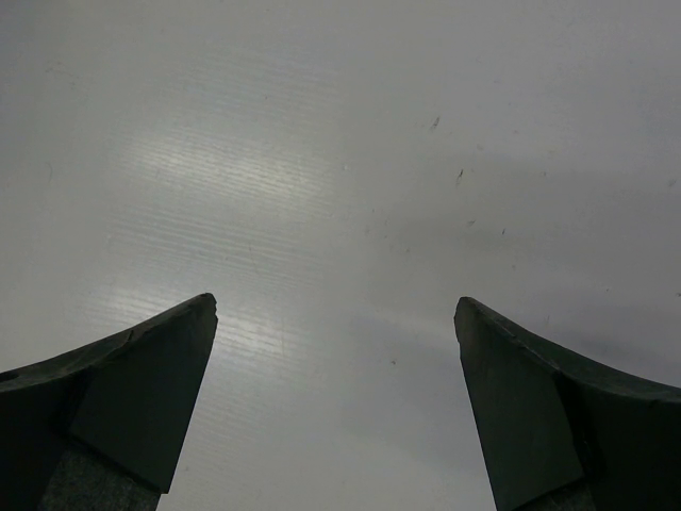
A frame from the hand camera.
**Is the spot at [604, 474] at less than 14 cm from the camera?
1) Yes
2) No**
1

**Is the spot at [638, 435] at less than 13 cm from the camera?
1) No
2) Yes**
2

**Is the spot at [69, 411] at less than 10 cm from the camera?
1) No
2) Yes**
2

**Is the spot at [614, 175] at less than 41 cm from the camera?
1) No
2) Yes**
2

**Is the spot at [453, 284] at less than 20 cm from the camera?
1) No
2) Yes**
1

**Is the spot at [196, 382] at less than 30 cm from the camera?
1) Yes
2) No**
1

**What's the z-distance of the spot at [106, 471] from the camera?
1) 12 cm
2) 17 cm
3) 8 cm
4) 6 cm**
3

